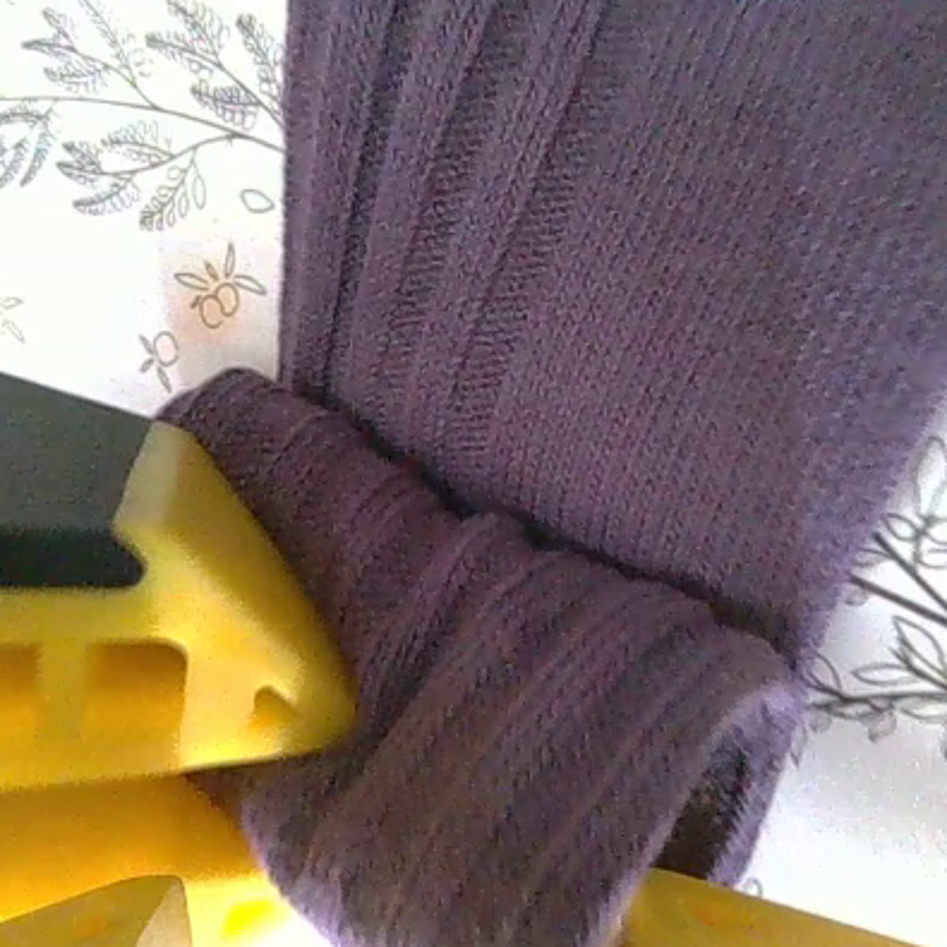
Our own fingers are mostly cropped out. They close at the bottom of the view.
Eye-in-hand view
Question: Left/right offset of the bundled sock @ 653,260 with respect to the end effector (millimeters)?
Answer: 27 mm to the right

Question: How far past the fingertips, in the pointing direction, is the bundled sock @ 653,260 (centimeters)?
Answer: roughly 3.2 cm

